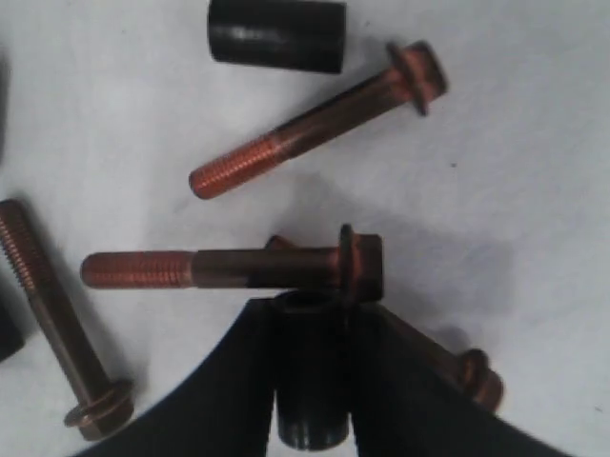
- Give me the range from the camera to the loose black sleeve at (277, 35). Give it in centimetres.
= 10.5
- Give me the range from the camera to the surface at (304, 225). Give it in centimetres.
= 13.3
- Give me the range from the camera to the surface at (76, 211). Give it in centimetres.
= 13.8
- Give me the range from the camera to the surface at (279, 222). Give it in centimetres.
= 13.3
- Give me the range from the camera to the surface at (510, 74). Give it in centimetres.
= 12.4
